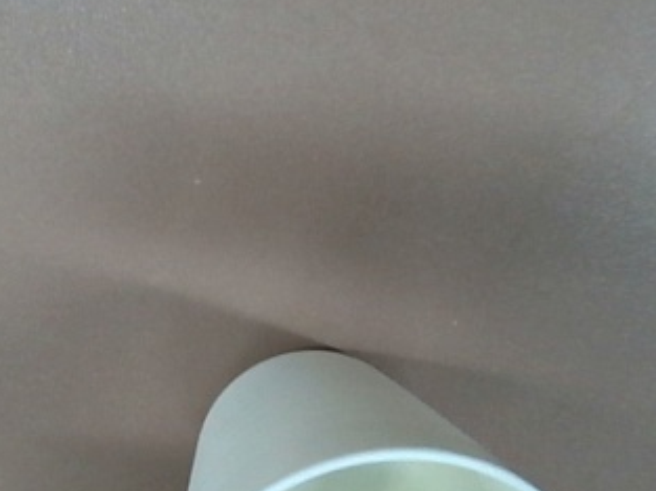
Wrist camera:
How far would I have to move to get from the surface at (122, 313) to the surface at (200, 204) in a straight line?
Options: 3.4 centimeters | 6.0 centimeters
3.4 centimeters
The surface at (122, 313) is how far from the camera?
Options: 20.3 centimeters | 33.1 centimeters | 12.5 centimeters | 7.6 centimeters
20.3 centimeters
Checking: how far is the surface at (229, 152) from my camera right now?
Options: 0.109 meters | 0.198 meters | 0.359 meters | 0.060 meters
0.198 meters
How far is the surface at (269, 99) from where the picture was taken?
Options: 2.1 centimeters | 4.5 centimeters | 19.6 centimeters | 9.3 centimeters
19.6 centimeters
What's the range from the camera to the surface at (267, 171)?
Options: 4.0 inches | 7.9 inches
7.9 inches
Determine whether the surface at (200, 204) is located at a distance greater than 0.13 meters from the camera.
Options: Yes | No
Yes
